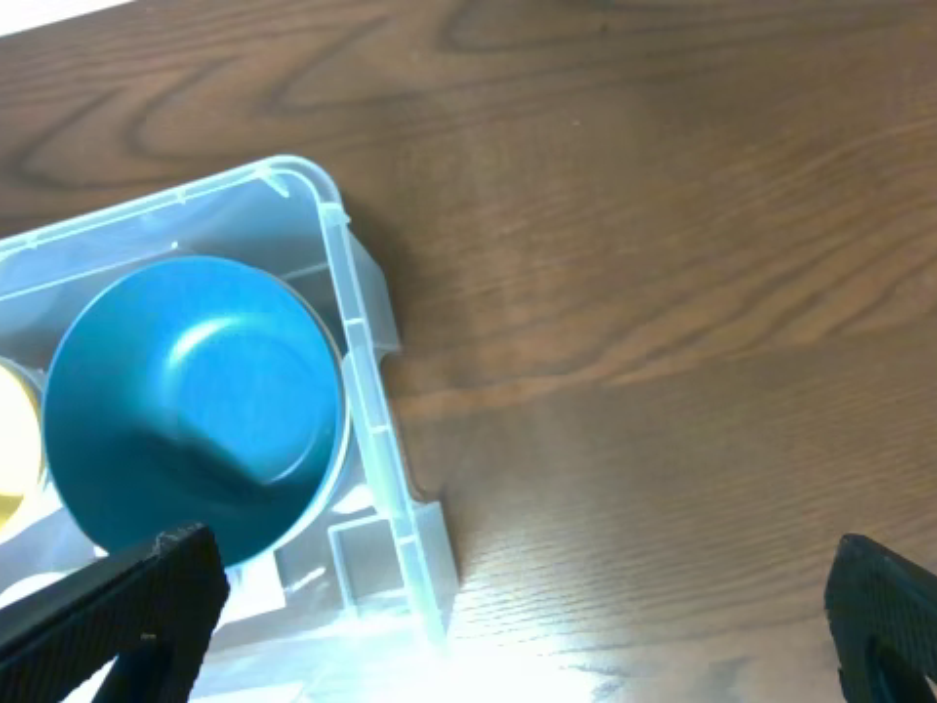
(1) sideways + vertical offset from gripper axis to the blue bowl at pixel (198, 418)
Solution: left 20.1 cm, down 13.3 cm
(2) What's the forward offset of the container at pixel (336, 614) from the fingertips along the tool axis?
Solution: 23.1 cm
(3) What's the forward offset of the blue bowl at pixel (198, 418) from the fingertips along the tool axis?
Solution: 26.8 cm
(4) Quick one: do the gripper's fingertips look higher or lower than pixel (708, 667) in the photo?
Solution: higher
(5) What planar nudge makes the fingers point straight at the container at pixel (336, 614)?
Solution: left 11.9 cm, down 25.8 cm
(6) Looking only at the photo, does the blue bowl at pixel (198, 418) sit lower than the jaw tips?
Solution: no
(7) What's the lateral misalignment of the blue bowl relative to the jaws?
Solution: left 20.1 cm
